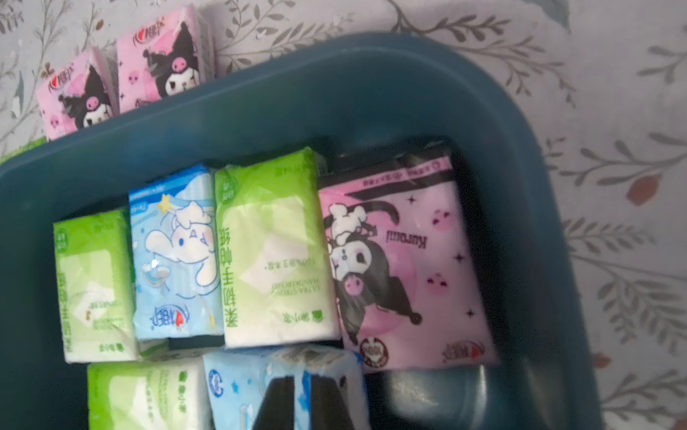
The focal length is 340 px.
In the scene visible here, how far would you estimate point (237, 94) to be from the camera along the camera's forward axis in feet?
0.358

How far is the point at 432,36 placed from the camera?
15.8 centimetres

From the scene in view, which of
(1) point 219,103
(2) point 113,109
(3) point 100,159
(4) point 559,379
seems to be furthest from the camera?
(2) point 113,109

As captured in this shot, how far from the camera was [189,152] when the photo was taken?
0.144 m

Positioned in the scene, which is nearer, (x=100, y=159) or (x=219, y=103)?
(x=219, y=103)

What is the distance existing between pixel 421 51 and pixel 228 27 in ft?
0.461

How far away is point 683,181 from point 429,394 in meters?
0.117

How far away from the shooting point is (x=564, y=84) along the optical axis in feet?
0.477

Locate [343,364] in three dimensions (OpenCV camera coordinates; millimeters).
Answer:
(-1, 48, 120)

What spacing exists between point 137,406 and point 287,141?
0.141m

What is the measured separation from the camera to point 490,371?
0.143m

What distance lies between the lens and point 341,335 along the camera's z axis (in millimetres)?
131

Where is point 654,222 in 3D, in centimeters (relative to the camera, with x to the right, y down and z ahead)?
(11.0, 0.2, 13.7)

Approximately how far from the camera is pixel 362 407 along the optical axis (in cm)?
12.6

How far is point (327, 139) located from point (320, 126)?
0.039 ft

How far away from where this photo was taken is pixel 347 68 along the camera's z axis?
10.4 cm

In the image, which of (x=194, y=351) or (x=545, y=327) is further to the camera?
(x=194, y=351)

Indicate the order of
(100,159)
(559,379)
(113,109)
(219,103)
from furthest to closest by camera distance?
(113,109) > (100,159) > (219,103) > (559,379)

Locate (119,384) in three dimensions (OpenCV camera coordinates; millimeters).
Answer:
(-114, 80, 160)

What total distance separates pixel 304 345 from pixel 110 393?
0.112m

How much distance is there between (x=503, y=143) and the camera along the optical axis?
89 mm

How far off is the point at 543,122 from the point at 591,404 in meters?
0.101

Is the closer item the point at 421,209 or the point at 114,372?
the point at 421,209
